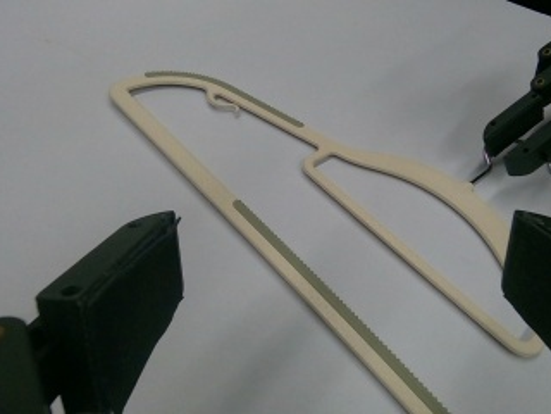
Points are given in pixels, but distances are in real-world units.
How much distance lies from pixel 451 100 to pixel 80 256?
0.273m

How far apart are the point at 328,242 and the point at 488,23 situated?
1.131 feet

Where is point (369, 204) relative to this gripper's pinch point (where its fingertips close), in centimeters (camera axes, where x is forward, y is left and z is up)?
(9.9, -3.6, 0.9)

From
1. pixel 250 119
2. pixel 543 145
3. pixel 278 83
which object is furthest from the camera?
pixel 278 83

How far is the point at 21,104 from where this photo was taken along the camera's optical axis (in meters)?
0.250

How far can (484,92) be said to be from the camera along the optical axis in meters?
0.294

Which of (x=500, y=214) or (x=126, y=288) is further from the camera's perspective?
(x=500, y=214)

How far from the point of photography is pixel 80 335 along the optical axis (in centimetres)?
6.3

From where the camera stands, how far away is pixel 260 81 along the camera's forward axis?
0.925 feet

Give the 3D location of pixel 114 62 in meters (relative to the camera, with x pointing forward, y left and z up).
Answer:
(0.286, 0.119, 0.107)

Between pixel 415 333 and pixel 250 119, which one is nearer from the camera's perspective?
pixel 415 333

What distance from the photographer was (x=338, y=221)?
0.665ft

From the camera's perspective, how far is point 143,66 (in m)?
0.285

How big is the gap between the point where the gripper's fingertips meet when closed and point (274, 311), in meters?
0.071

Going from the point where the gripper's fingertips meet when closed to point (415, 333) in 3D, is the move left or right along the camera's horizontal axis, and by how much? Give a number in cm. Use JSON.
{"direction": "right", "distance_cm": 4.5}

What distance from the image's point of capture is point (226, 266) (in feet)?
0.596

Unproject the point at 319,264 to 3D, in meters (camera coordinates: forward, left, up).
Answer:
(0.185, -0.022, -0.029)

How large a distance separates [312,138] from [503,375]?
16.4 centimetres

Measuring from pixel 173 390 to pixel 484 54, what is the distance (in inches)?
14.55

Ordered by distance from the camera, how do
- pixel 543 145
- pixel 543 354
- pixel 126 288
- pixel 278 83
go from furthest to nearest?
pixel 278 83, pixel 543 145, pixel 543 354, pixel 126 288

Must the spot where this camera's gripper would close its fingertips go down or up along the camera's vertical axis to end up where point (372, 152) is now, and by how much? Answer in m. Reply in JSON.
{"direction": "up", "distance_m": 0.042}

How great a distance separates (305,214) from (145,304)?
0.133 meters

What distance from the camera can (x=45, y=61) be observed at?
0.282 metres

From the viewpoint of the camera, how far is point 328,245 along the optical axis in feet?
0.630

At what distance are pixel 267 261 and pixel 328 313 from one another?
0.127 feet

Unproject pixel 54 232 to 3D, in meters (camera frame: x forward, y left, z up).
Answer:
(0.190, 0.107, -0.012)
